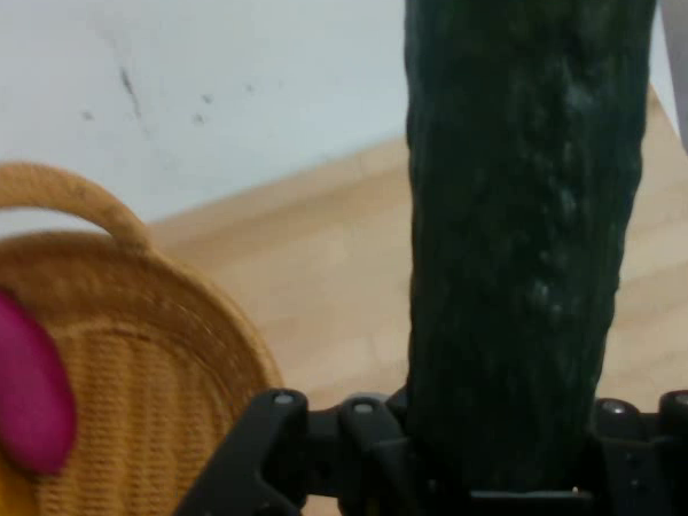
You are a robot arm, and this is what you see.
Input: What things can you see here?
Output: Cucumber, woven basket, magenta item, black gripper, wooden surface
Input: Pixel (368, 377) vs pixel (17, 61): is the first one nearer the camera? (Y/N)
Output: Y.
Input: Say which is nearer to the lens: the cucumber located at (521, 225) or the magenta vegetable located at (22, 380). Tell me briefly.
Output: It looks like the cucumber is nearer.
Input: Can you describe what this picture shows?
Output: A black gripper has a dark green cucumber between its fingers, over a light wooden surface, with a woven basket holding a magenta item off to the left.
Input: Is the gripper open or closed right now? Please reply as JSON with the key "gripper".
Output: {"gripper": "closed around an object"}
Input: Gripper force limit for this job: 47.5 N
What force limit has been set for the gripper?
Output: 47.5 N
